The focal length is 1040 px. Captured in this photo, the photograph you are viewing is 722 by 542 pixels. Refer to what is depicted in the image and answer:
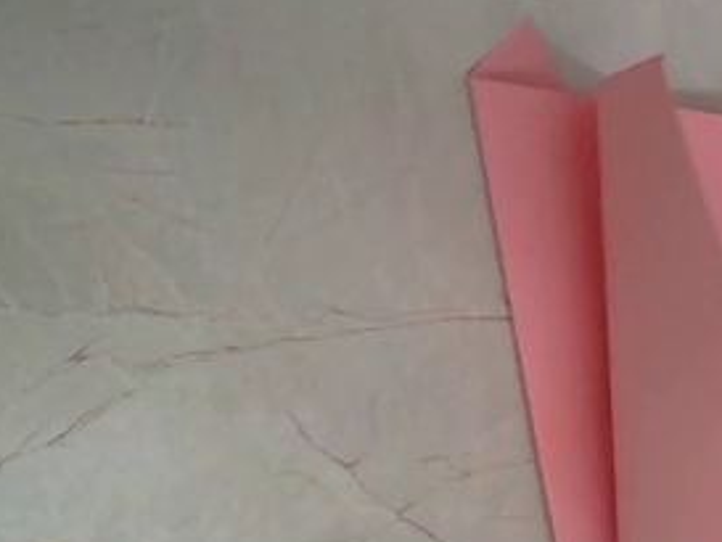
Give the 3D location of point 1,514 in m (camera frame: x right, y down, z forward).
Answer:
(-0.049, 0.033, 0.142)

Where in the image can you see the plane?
(675, 405)

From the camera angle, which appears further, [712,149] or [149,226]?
[712,149]

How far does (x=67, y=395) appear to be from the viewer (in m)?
0.143

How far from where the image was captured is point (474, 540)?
0.187 m

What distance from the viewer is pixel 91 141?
0.138 metres

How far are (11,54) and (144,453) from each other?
0.190 feet

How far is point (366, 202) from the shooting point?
160 mm

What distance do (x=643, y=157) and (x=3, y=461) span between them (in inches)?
4.51

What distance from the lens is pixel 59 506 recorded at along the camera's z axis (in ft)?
0.478

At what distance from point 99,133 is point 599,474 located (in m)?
0.117

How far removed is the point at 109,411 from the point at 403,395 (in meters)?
0.049

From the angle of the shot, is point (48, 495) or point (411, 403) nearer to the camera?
point (48, 495)

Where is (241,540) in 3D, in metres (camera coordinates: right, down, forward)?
(-0.019, 0.043, 0.162)

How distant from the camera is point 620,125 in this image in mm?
180

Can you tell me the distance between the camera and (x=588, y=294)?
188 mm

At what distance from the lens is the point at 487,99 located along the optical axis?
0.167 m

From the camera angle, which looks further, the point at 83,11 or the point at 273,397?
the point at 273,397
